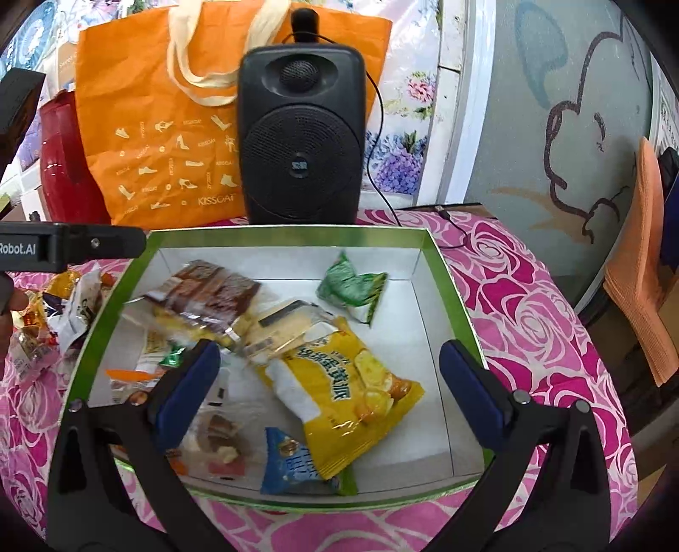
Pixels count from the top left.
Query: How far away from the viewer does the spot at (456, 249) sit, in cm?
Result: Approx. 32 cm.
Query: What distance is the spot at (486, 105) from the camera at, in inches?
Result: Approx. 11 in.
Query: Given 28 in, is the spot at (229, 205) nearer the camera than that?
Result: Yes.
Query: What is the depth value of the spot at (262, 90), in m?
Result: Approx. 0.19 m.
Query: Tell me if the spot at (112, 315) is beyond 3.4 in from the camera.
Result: Yes.
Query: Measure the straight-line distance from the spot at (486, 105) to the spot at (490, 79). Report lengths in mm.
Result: Approx. 45 mm.
